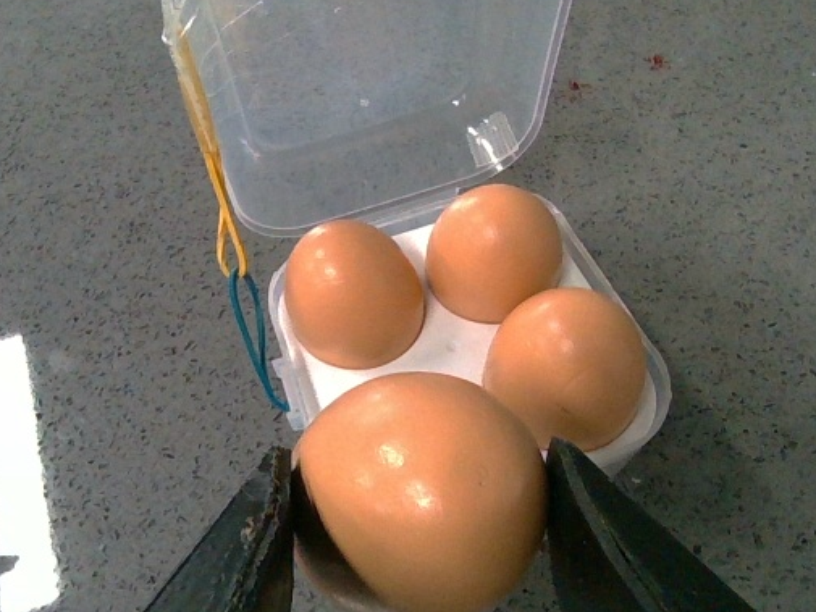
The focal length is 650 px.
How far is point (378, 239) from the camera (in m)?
0.19
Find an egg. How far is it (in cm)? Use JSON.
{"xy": [496, 243], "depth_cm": 18.7}
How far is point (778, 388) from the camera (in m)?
0.21
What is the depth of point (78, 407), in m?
0.24
